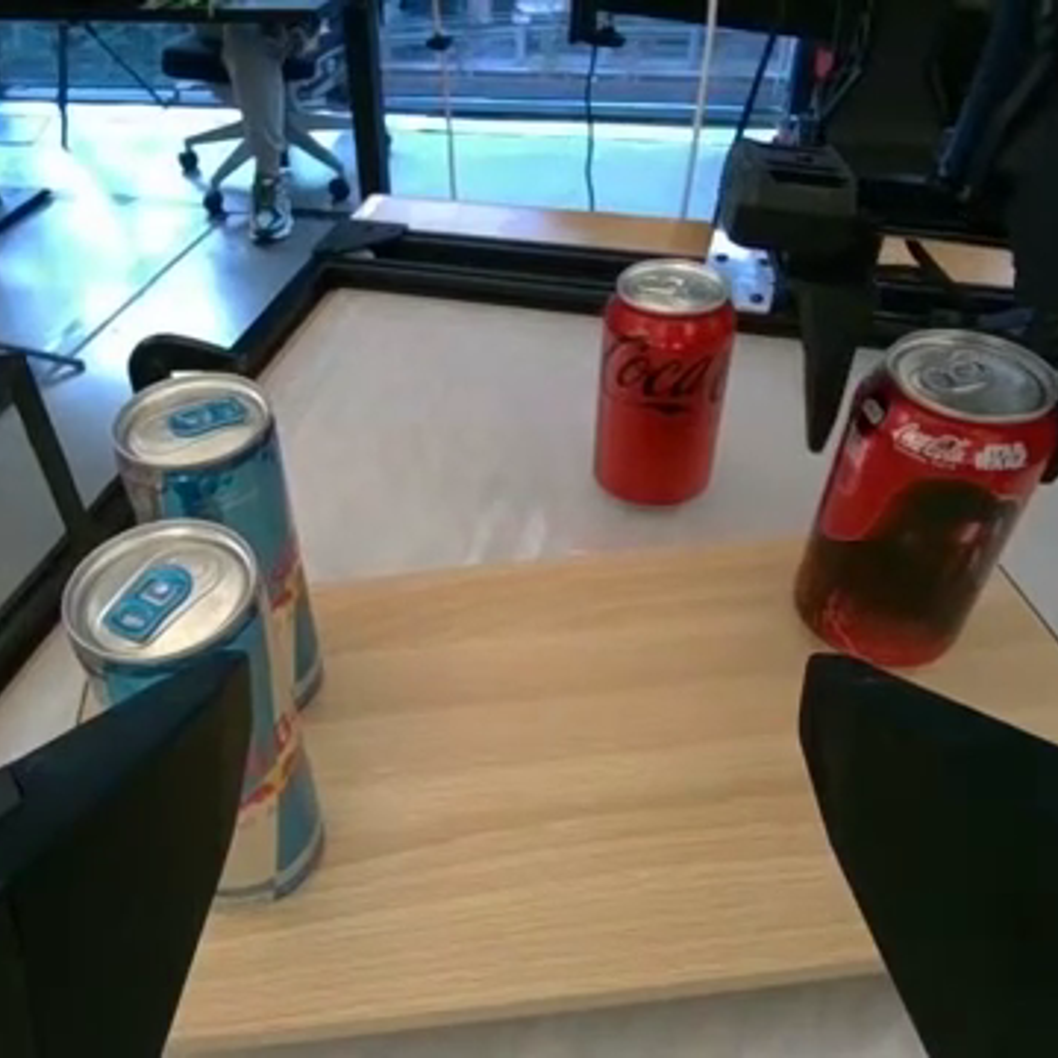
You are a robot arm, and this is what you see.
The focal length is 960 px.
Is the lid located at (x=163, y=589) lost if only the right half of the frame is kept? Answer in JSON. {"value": "yes"}
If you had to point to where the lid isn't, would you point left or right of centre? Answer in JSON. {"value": "right"}
